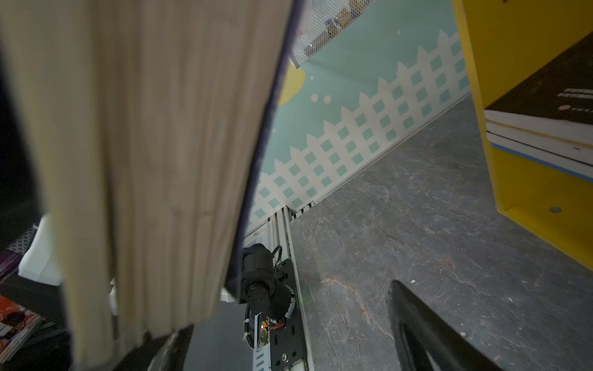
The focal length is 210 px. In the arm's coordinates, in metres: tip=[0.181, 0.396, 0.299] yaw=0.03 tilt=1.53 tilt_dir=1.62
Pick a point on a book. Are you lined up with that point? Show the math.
Book: at (526, 108)
Where the gripper would land if it went straight down: below the image
Offset right in the image ≈ 0.215 m
Offset up in the image ≈ 0.142 m
Image right, in the arm's axes = (cos(yaw), sin(yaw)) = (cos(0.03), sin(0.03)) = (1.000, 0.030)
Image up, in the arm's axes = (-sin(yaw), cos(yaw)) = (-0.030, 1.000)
Move = offset right × image right + offset up × image up = 0.215 × (1.000, 0.030) + 0.142 × (-0.030, 1.000) = (0.211, 0.148) m
New position = tip + move = (0.181, 0.396) + (0.211, 0.148) = (0.392, 0.544) m
Distance to move = √(0.211² + 0.148²) = 0.258 m
Lined up (within 0.02 m)? 0.258 ≥ 0.02, so no
